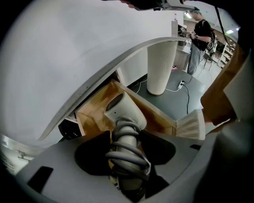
How far is it from the power strip seen at (181, 83) over to the ribbed white column seen at (161, 67)? No need to be exact. Reply in plain English. I get 678 mm.
Please tell me whether the open drawer seen at (158, 115) or the spot at (169, 85) is farther from the camera. Reply in plain English. It would be the spot at (169, 85).
the spot at (137, 66) vs the ribbed white column seen at (161, 67), which is further away
Reply in plain English. The spot at (137, 66), by depth.
Would you say the spot at (165, 79) is behind the spot at (169, 96), depth-wise, from the camera's view? Reply YES or NO. NO.
